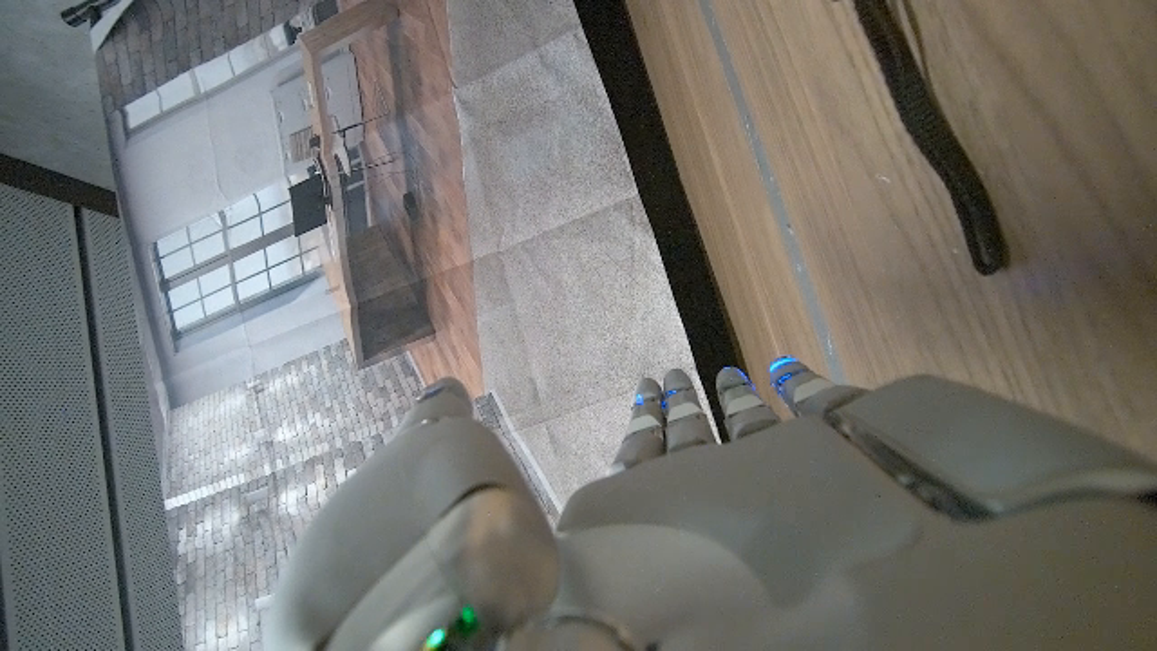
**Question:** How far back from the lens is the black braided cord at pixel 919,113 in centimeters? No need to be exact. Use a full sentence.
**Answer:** The black braided cord at pixel 919,113 lies at roughly 13 centimetres from the camera.

